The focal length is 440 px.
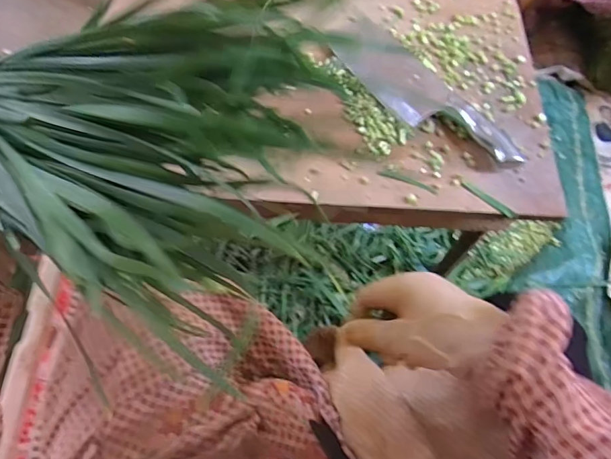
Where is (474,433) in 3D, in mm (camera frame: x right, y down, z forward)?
(138, 167, 360)

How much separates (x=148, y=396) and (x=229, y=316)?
0.105 metres

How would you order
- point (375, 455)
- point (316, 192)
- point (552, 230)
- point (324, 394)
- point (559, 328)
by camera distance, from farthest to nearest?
point (552, 230), point (316, 192), point (324, 394), point (375, 455), point (559, 328)

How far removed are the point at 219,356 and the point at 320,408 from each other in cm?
11.5

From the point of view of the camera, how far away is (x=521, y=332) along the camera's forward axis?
0.886 feet

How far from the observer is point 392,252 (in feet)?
2.712

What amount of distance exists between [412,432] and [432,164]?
0.290 meters

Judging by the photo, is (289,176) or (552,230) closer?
(289,176)

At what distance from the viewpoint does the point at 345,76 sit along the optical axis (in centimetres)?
54.0

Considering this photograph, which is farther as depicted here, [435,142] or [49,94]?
[435,142]

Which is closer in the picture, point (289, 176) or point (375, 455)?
point (375, 455)

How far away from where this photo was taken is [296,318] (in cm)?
76.2

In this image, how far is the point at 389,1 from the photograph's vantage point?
0.617 metres

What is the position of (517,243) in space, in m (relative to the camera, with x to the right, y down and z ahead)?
(0.424, 0.028, 0.876)

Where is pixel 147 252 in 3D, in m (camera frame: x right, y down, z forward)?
(-0.079, 0.011, 0.219)

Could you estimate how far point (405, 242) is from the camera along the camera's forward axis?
836 mm

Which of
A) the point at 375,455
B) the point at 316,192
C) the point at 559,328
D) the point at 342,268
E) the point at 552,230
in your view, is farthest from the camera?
the point at 552,230

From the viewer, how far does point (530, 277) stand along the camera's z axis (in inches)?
32.85

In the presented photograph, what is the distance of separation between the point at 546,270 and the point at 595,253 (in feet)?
0.383

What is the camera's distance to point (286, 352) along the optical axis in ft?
1.434

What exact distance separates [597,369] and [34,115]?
828 millimetres

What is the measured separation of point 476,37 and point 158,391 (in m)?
0.577

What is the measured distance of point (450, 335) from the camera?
299 millimetres
